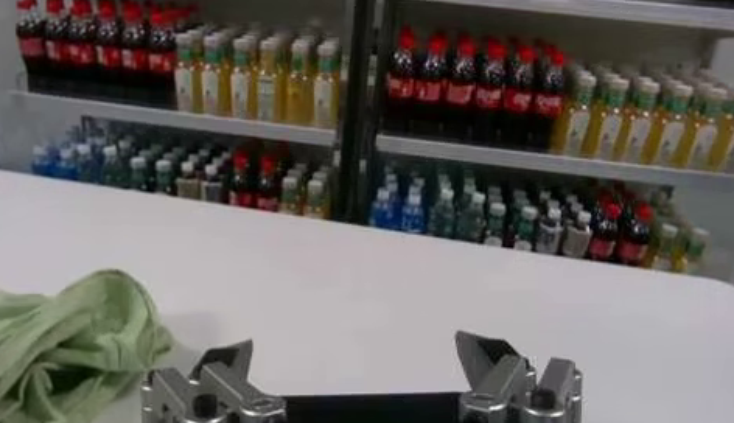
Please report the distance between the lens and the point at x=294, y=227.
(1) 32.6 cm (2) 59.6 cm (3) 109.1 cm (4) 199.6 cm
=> (2) 59.6 cm
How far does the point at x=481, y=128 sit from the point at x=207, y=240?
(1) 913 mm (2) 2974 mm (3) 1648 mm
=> (1) 913 mm
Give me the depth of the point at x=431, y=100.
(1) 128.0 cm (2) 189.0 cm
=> (1) 128.0 cm
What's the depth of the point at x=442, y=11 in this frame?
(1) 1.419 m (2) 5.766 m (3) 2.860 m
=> (1) 1.419 m
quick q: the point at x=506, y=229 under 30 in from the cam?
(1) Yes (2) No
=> (2) No
